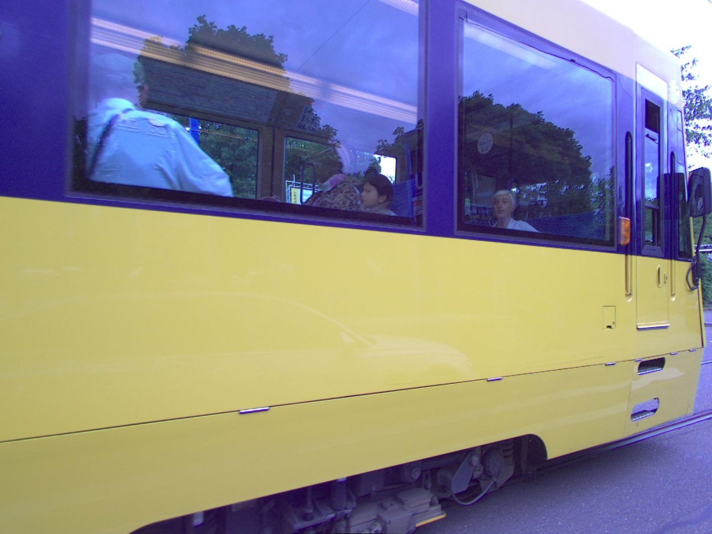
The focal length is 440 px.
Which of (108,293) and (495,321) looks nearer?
(108,293)

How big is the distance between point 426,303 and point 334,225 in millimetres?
617

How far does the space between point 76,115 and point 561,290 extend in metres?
2.63

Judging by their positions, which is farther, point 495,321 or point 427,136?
point 495,321

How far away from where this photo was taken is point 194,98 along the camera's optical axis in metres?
1.65

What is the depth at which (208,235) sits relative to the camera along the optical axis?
60.9 inches

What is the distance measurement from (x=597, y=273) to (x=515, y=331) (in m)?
0.87

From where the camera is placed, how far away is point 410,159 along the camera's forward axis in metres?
2.11

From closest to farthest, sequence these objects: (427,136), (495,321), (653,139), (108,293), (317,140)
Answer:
(108,293) → (427,136) → (495,321) → (317,140) → (653,139)

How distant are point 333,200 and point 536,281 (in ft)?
4.22

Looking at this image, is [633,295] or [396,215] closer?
[396,215]

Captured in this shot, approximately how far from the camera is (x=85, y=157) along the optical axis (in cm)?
143

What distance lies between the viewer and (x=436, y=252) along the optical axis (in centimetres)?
222

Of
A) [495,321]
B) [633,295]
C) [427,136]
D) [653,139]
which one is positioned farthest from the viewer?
[653,139]

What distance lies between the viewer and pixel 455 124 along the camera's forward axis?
6.92 feet

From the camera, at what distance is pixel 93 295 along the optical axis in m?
1.44

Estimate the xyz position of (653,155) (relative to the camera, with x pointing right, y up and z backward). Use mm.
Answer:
(2253, 810, -3339)

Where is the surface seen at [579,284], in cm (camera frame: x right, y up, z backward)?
(144, -11, -283)

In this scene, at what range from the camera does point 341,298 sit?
1.91 metres

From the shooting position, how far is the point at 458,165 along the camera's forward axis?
2192 millimetres

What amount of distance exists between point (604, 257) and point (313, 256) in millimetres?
2174

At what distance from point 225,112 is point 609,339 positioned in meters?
2.80

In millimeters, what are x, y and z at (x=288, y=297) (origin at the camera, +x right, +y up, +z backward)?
(-268, -116, -1722)
